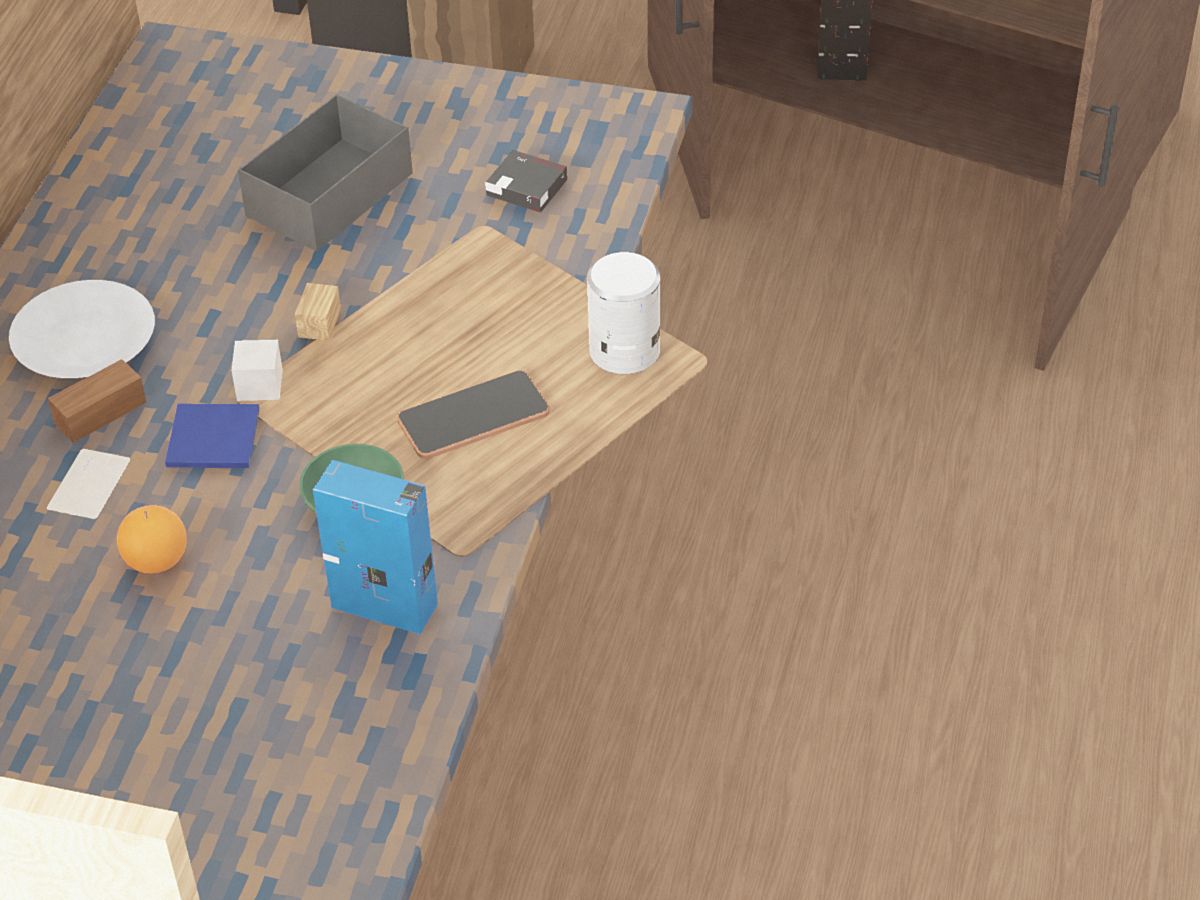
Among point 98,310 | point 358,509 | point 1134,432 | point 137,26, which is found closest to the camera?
point 358,509

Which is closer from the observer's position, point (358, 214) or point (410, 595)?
point (410, 595)

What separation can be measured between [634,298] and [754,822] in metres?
0.769

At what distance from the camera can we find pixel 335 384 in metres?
2.445

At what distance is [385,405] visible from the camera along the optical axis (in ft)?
7.945

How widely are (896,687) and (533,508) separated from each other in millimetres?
816

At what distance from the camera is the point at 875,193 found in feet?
11.940

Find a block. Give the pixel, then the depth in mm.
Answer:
(97,400), 2386 mm

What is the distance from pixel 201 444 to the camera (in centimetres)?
237.7

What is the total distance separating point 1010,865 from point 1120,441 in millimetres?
734

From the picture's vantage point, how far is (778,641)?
9.910 feet

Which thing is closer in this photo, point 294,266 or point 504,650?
point 294,266

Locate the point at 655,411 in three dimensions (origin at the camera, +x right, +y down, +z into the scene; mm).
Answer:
(78, -54, 3316)

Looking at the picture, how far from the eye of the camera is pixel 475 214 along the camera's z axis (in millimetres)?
2634

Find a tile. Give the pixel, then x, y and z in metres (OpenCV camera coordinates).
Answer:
(212, 436), at (-0.393, -0.014, 2.385)

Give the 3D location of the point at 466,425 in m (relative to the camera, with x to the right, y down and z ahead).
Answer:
(-0.135, -0.025, 2.388)

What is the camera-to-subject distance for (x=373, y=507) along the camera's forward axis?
210.2cm

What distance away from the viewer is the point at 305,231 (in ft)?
8.481

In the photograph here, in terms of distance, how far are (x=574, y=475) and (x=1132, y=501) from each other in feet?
2.483
